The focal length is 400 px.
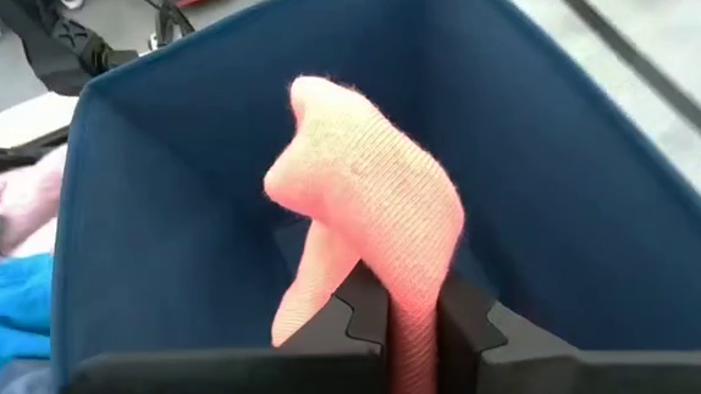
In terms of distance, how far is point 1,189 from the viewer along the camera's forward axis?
1.542 ft

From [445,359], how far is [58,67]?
54.8 cm

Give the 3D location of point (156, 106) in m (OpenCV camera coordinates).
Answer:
(-0.141, -0.066, 0.293)

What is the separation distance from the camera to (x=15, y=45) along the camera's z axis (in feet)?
6.46

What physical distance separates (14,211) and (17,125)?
0.26 m

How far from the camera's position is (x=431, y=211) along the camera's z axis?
87 millimetres

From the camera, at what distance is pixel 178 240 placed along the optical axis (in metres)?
0.30

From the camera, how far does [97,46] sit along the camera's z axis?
478 millimetres

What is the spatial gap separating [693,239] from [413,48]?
22.9 cm

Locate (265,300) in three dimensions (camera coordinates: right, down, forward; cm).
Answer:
(-7.9, 9.7, 37.4)

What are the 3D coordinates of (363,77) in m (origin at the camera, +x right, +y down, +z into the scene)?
(0.011, -0.100, 0.332)

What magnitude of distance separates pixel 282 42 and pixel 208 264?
0.18m

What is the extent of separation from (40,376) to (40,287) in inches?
3.20

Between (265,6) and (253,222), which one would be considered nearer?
(265,6)

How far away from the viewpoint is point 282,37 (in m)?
0.29

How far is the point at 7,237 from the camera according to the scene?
1.469ft

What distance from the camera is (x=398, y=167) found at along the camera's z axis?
8.8 cm

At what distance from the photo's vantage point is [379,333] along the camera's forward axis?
62mm

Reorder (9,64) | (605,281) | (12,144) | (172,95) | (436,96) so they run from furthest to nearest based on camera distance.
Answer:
(9,64)
(12,144)
(436,96)
(172,95)
(605,281)

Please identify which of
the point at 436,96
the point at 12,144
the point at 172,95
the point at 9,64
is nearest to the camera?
the point at 172,95

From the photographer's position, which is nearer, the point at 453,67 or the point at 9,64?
the point at 453,67

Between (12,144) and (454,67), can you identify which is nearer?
(454,67)

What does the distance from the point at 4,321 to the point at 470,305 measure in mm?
467
